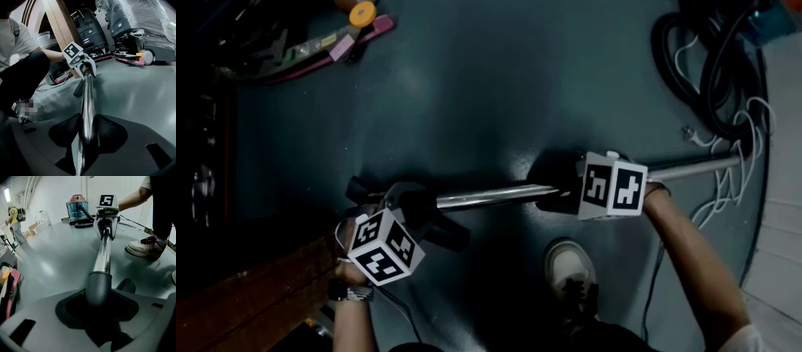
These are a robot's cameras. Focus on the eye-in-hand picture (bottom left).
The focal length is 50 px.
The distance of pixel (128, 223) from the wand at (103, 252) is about 103 cm.
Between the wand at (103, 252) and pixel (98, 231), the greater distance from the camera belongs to pixel (98, 231).
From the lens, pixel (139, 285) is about 13 cm away.
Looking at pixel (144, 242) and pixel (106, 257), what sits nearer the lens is pixel (106, 257).
